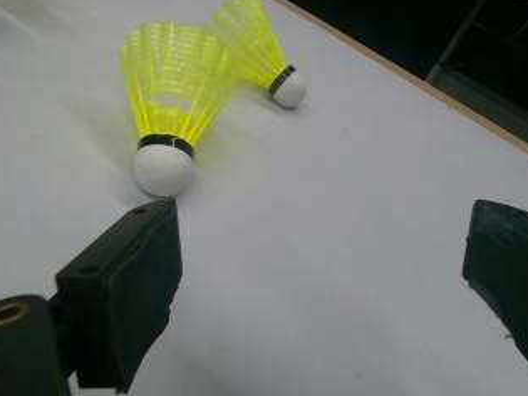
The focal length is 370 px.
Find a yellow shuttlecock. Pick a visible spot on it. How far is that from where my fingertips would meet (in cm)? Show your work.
Where the fingertips would meet: pixel (319, 215), depth ≈ 11.2 cm
Yellow shuttlecock: pixel (180, 64), depth ≈ 17.8 cm
Forward = object depth - fingertip depth = 17.8 - 11.2 = 6.6 cm
Right of the fingertips ≈ -6.3 cm
Down from the fingertips ≈ -7.0 cm
Total distance = √(forward² + right² + down²) = √(6.6² + (-6.3)² + (-7.0)²) = 11.5 cm
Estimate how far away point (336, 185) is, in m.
0.233
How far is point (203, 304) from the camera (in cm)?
14.7
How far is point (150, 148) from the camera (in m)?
0.162
